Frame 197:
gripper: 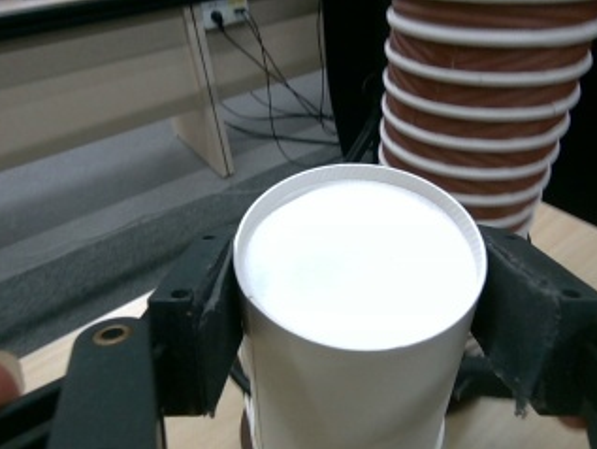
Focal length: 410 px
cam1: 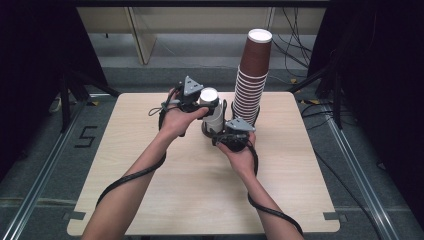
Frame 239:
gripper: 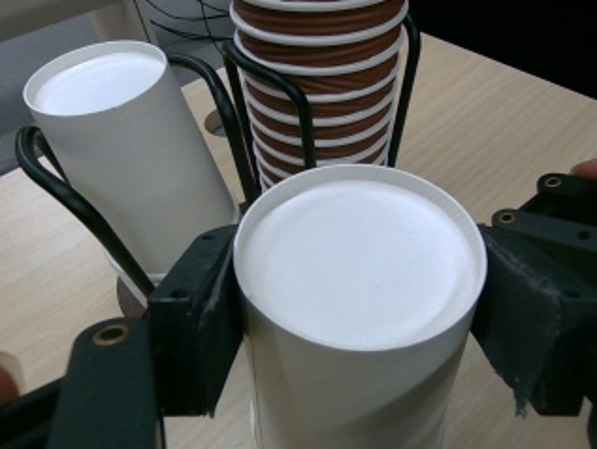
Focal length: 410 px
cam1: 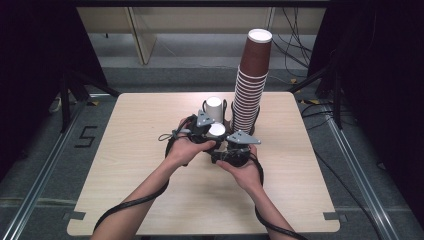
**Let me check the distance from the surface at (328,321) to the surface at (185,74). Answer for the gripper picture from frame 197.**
149.9cm

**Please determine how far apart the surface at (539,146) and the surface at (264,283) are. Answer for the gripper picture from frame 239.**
32.4cm

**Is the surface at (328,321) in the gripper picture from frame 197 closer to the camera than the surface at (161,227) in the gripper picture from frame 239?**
Yes

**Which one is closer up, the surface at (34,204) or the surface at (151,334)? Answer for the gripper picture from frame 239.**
The surface at (151,334)

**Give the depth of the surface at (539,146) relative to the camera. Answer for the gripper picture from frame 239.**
32.4cm

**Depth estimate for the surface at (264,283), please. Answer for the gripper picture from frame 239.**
8.5cm

